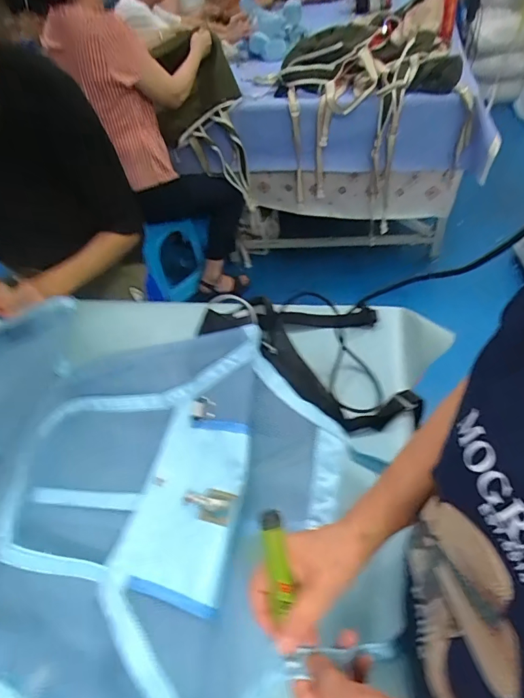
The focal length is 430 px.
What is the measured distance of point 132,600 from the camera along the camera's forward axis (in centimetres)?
43.1

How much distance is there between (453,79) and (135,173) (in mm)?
1055

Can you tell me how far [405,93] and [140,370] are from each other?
1289 millimetres

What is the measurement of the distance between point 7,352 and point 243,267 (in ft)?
4.194

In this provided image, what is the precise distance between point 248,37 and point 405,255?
4.534ft

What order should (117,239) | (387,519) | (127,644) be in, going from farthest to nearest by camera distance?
(117,239), (127,644), (387,519)

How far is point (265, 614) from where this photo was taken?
1.098 ft

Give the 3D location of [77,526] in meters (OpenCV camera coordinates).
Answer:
(-0.223, 0.215, 0.514)

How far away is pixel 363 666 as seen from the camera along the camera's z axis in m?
0.335

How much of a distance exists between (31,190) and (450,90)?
1.322 meters

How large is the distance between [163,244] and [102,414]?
1.160 metres

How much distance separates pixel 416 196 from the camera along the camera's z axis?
5.240 ft

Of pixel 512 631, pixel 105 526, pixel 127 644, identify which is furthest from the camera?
pixel 105 526

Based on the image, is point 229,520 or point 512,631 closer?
point 512,631

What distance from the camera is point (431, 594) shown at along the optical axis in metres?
0.299

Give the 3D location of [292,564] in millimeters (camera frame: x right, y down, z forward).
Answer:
(25, 175, 345)

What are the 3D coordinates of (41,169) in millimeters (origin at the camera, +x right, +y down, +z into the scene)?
(-558, -456, 1078)

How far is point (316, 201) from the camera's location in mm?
1677

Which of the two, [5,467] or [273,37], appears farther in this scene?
[273,37]

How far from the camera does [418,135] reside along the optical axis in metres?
1.456

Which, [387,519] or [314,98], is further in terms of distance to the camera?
[314,98]

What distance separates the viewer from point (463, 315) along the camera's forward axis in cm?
164.4

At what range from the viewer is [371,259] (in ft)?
6.028
